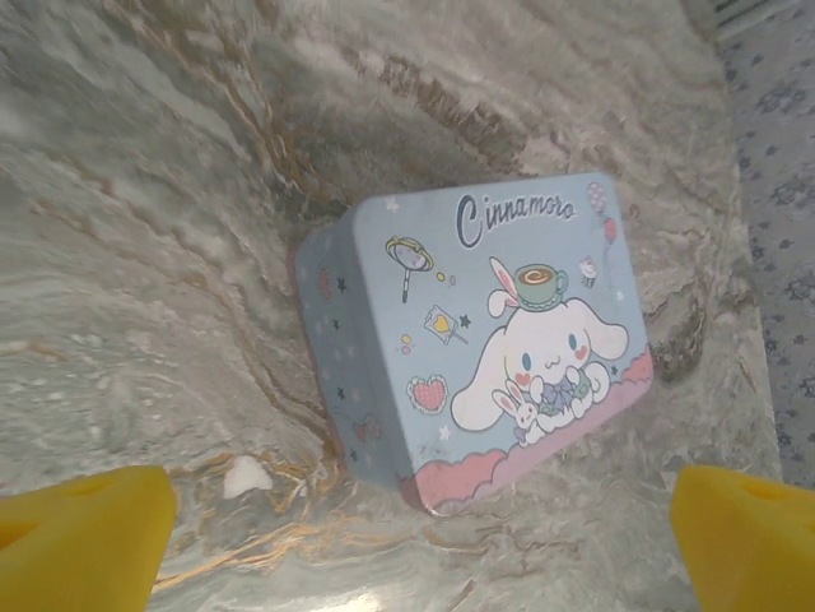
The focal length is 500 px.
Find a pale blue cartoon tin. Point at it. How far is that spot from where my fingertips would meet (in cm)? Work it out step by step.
Where the fingertips would meet: pixel (420, 495), depth: about 9.3 cm
Pale blue cartoon tin: pixel (474, 315), depth: about 21.3 cm
Ahead = object depth - fingertip depth = 21.3 - 9.3 = 12.0 cm
Right of the fingertips: about 2.4 cm
Down from the fingertips: about -3.1 cm
Distance = sqrt(ahead^2 + right^2 + down^2) = sqrt(12.0^2 + 2.4^2 + (-3.1)^2) = 12.6 cm
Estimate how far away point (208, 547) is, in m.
0.213
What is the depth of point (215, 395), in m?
0.221
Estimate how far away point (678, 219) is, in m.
0.478
